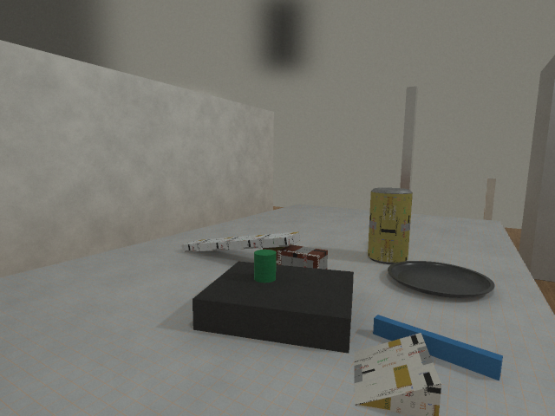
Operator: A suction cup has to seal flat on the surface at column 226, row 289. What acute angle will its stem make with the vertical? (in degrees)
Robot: 0 deg
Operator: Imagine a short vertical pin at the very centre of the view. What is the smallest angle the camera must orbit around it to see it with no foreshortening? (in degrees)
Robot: 8 deg
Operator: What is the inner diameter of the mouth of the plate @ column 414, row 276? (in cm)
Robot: 12.4 cm
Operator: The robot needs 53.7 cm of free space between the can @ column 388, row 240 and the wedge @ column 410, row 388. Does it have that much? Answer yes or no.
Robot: no
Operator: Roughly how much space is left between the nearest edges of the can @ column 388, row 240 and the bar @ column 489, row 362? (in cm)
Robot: 22.4 cm
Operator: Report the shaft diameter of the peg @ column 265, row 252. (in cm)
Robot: 2.5 cm
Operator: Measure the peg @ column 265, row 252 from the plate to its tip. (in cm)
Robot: 3.1 cm
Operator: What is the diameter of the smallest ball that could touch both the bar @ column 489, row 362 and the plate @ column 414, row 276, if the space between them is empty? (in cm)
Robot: 11.4 cm
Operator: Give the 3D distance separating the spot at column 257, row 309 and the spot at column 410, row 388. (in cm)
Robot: 13.9 cm
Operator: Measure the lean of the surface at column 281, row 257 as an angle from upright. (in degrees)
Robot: 0 deg
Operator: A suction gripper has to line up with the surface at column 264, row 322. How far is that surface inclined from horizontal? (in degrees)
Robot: 90 deg
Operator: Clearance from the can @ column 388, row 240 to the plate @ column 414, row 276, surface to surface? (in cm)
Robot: 1.4 cm
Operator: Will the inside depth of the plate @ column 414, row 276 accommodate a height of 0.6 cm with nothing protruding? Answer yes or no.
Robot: yes
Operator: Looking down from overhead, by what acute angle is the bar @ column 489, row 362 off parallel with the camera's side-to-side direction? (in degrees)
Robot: 41 deg
